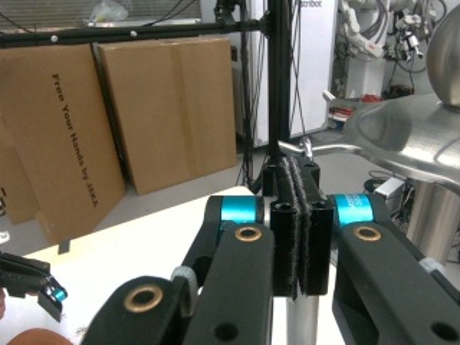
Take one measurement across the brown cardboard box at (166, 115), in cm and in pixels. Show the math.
True size ~ 72.9 cm
Edges: (118, 119), (231, 111)
Size in the image = sqrt((231 - 118)**2 + (119 - 111)**2) = 113 px
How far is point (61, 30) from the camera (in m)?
0.998
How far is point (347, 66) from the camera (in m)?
3.041
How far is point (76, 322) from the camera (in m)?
0.485
